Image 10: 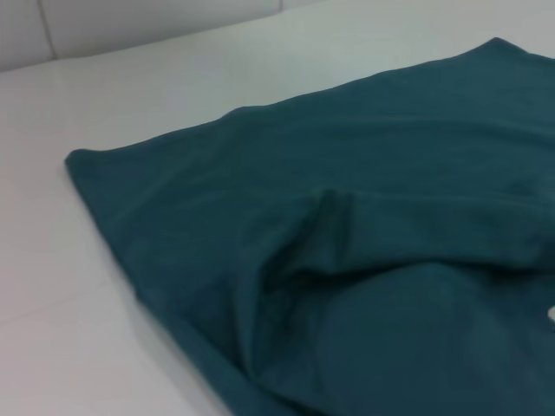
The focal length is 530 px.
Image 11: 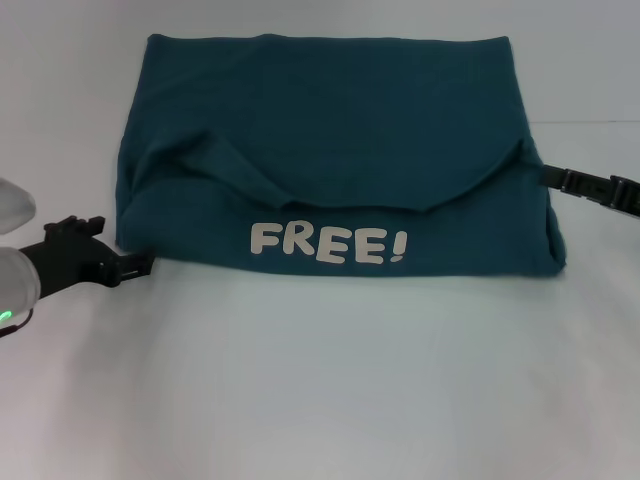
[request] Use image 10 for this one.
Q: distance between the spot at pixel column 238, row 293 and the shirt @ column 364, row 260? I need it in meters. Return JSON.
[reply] {"estimate_m": 0.077}
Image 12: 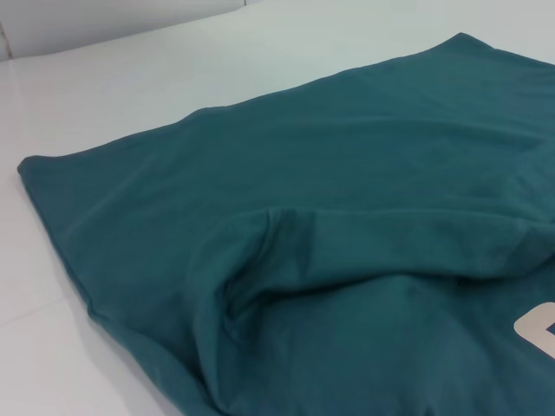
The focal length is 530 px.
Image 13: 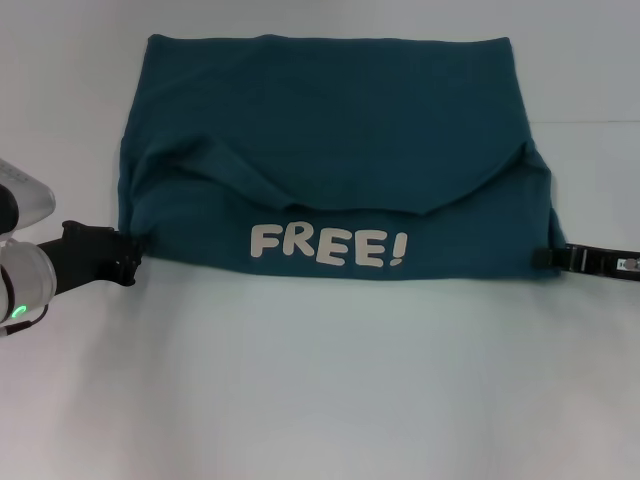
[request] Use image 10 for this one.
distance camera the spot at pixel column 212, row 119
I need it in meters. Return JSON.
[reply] {"estimate_m": 0.557}
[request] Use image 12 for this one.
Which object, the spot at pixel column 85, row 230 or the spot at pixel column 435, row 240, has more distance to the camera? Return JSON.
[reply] {"estimate": "spot at pixel column 85, row 230"}
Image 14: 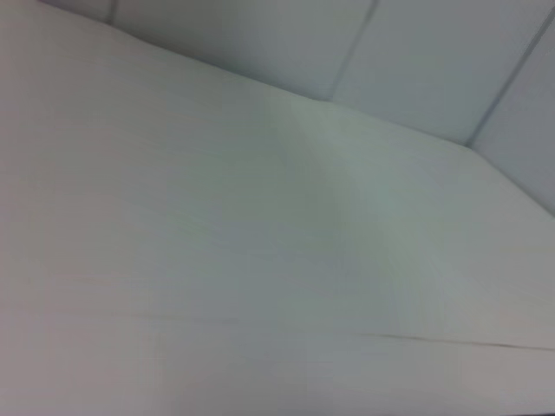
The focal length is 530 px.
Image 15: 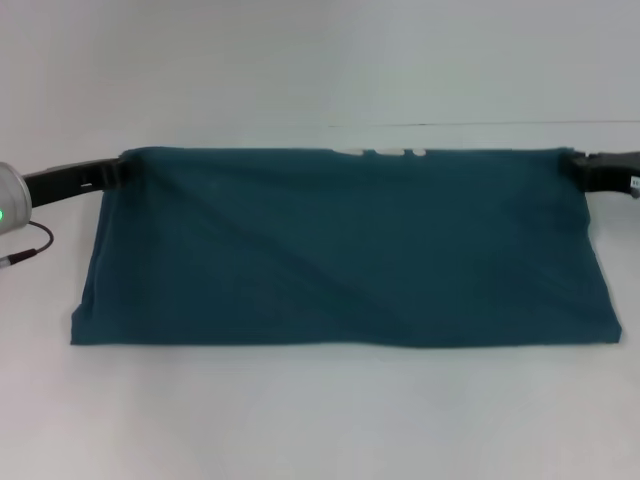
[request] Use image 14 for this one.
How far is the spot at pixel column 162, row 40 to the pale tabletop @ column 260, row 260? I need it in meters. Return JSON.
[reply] {"estimate_m": 0.513}
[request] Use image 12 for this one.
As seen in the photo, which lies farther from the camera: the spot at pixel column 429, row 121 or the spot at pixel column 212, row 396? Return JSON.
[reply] {"estimate": "spot at pixel column 429, row 121"}
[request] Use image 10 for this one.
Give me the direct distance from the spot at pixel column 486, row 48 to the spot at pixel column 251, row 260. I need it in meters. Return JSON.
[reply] {"estimate_m": 0.488}
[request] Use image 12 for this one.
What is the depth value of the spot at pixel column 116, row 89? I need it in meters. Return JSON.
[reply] {"estimate_m": 0.635}
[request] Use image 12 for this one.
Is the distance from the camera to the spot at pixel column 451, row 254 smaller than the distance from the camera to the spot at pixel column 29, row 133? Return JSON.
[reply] {"estimate": true}
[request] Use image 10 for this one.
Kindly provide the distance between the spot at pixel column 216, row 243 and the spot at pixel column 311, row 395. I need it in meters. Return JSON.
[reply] {"estimate_m": 0.152}
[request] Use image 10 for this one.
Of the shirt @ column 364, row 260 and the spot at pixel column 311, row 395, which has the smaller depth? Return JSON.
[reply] {"estimate": "spot at pixel column 311, row 395"}
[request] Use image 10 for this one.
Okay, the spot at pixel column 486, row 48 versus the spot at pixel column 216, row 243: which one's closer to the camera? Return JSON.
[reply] {"estimate": "spot at pixel column 216, row 243"}
